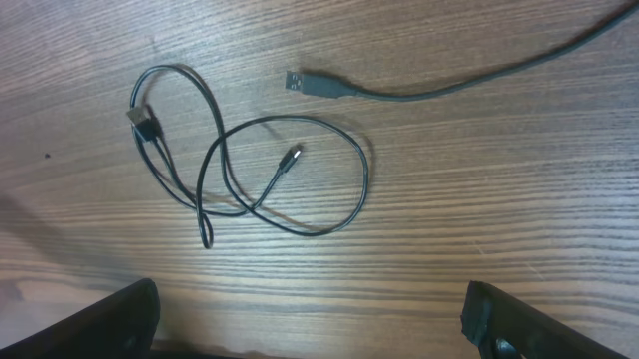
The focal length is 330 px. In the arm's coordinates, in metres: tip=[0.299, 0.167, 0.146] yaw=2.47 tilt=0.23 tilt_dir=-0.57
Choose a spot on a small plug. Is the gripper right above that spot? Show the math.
Small plug: at (290, 159)
Spot straight below the gripper: (368, 135)
Gap right in the picture ~ -0.058 m
Gap up in the picture ~ -0.023 m
Picture right, in the arm's axes = (cos(yaw), sin(yaw)) = (cos(2.47), sin(2.47)) = (-0.783, 0.622)
Picture up, in the arm's axes = (-sin(yaw), cos(yaw)) = (-0.622, -0.783)
Move = gap right * picture right + gap up * picture up = -0.058 * (-0.783, 0.622) + (-0.023) * (-0.622, -0.783) = (0.060, -0.018) m
New position = tip + move = (0.299, 0.167) + (0.060, -0.018) = (0.359, 0.149) m
Distance to move = sqrt(0.060**2 + (-0.018)**2) = 0.063 m
Lined up (within 0.02 m)? 0.063 >= 0.02, so no
